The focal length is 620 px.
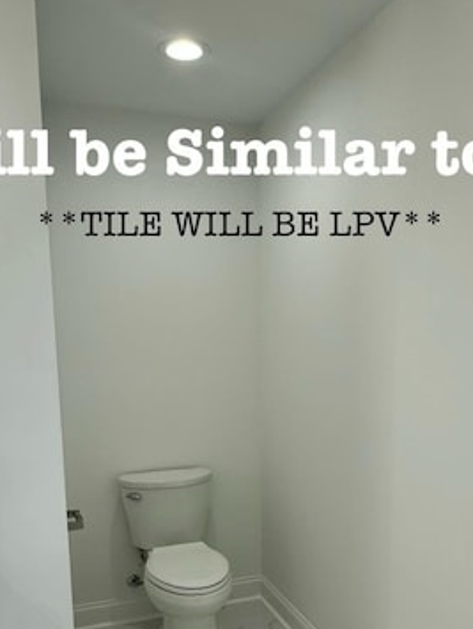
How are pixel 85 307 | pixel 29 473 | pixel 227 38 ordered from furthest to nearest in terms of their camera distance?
pixel 85 307
pixel 227 38
pixel 29 473

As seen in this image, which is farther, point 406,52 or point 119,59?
point 119,59

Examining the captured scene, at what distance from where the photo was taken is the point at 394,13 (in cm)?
201

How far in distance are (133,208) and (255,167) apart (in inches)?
23.9

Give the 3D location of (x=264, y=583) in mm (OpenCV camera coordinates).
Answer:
(144, 1391, 2987)

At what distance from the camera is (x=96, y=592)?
2.75 metres

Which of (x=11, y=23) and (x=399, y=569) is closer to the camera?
(x=11, y=23)

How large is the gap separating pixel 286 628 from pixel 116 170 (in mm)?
2195

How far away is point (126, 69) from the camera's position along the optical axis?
2.47 meters

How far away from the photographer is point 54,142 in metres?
2.81

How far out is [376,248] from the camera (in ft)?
6.79

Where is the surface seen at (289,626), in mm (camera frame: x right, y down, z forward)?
(245, 1459, 2676)

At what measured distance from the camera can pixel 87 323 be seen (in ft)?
9.14

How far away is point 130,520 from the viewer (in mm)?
2695

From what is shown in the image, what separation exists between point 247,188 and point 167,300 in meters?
0.67

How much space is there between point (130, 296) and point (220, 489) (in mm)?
1016

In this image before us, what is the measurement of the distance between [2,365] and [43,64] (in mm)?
1369

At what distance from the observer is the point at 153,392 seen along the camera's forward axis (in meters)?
2.87

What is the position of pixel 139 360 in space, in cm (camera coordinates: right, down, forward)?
(-44, 24, 286)

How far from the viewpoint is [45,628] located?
1.52 metres

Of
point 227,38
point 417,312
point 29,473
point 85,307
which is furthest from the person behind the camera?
point 85,307

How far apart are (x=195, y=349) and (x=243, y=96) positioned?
1091 millimetres
